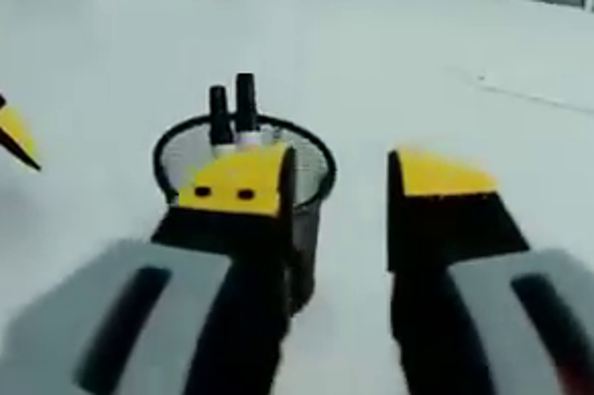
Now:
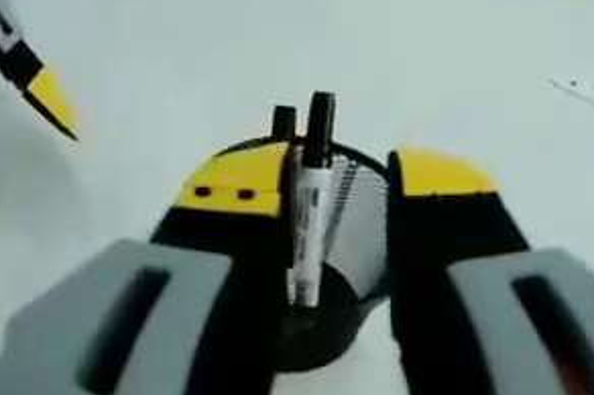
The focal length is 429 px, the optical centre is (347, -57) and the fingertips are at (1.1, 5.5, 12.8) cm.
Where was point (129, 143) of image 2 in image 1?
[87, 171]
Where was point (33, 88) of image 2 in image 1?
out of view
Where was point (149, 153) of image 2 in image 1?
[106, 179]
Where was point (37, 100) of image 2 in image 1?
[3, 133]
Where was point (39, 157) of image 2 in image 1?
[8, 188]
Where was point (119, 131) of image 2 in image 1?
[77, 161]
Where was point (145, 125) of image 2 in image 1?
[99, 153]
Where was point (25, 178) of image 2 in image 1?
out of view
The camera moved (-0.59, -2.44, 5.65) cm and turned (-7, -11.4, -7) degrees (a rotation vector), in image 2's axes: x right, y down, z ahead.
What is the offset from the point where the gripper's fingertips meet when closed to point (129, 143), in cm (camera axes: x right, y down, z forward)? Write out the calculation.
Same point in image 1: (87, 171)
Lens distortion: too large to triangulate
Estimated depth ≈ 24.9 cm
Right of the camera ≈ -15.3 cm
Down from the camera ≈ 14.0 cm
Offset = (right, down, depth) - fingertips = (-15.3, 14.0, 24.9) - (1.1, 5.5, 12.8) = (-16.4, 8.5, 12.1) cm
Is that point where the fingertips would close? no
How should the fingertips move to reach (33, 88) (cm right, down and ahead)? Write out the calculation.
Same point in image 1: out of view, so can't triangulate
Estimated depth ≈ 19.2 cm
Right of the camera ≈ -18.5 cm
Down from the camera ≈ 8.5 cm
Offset = (right, down, depth) - fingertips = (-18.5, 8.5, 19.2) - (1.1, 5.5, 12.8) = (-19.6, 3.0, 6.4) cm
Is that point where the fingertips would close? no
